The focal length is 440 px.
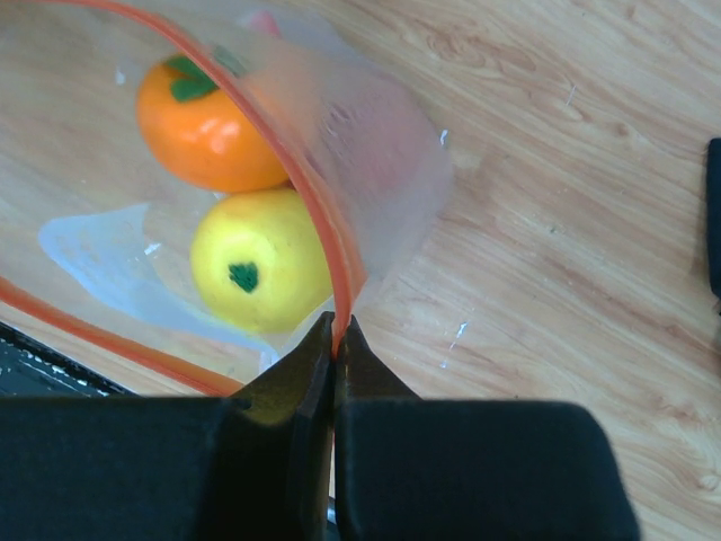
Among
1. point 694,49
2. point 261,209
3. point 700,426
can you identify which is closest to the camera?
point 261,209

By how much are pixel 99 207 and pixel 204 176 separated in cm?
20.0

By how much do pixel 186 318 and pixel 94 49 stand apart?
22.0 centimetres

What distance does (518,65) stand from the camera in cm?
32.3

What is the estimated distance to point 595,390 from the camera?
34.9cm

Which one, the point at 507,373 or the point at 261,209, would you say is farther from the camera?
the point at 507,373

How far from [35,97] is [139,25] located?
3.95 inches

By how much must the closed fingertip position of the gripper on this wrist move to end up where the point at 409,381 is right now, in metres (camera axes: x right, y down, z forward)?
(0.049, 0.072, 0.204)

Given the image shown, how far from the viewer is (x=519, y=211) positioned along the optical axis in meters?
0.34

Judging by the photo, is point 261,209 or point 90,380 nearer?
point 261,209

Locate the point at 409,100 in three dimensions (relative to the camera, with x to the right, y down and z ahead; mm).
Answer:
(39, -125, 327)

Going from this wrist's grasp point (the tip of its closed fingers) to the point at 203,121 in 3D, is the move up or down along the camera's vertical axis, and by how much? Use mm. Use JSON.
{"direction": "up", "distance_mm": 82}

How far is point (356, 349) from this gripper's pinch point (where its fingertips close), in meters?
0.04

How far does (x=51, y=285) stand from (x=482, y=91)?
1.231ft

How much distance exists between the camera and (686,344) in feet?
1.12

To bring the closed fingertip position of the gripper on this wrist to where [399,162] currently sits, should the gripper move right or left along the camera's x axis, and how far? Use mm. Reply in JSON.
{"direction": "right", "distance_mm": 37}

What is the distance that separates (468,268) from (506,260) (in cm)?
3.0

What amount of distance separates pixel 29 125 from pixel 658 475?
1.897ft

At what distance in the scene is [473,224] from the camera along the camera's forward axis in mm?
337

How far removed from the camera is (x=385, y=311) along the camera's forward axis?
1.140 feet

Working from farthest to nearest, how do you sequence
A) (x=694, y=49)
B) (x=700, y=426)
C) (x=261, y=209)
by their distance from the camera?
(x=700, y=426) → (x=694, y=49) → (x=261, y=209)

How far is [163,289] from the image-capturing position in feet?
1.15

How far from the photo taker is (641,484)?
0.36m

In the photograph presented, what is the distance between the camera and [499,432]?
0.104ft

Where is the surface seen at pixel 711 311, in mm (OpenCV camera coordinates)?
(276, 34, 338)

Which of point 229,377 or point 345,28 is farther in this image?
point 229,377

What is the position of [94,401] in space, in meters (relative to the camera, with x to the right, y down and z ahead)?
(-0.020, 0.010, 0.033)
